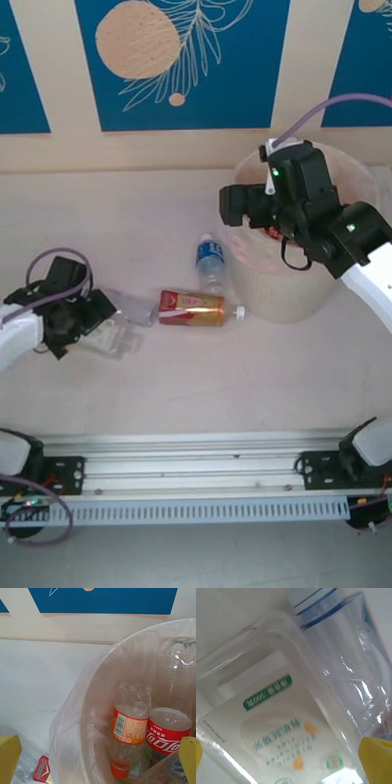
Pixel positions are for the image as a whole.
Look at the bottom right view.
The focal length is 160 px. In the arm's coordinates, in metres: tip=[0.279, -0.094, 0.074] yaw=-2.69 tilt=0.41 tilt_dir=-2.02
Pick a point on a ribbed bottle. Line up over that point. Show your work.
Ribbed bottle: pixel (349, 669)
Going straight down, the gripper lands at: (258, 713)
Gap right in the picture ≈ 0.095 m
Gap up in the picture ≈ 0.036 m
Picture right, in the arm's axes = (cos(yaw), sin(yaw)) = (cos(-2.69), sin(-2.69)) = (-0.900, -0.436)
Picture up, in the arm's axes = (-sin(yaw), cos(yaw)) = (0.436, -0.900)
Move = gap right × picture right + gap up × picture up = 0.095 × (-0.900, -0.436) + 0.036 × (0.436, -0.900) = (-0.070, -0.074) m
Target = tip + move = (0.279, -0.094) + (-0.070, -0.074) = (0.209, -0.168) m
Length of the move = √((-0.070)² + (-0.074)²) = 0.102 m
Lined up before moving (within 0.02 m)? 0.102 ≥ 0.02, so no
